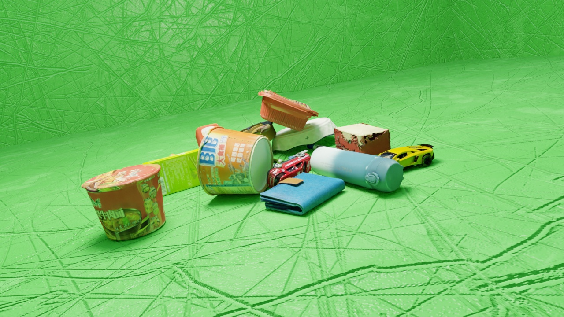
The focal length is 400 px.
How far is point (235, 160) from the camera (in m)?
0.79
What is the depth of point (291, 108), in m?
1.08
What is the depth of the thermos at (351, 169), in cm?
79.3
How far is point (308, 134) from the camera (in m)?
1.18
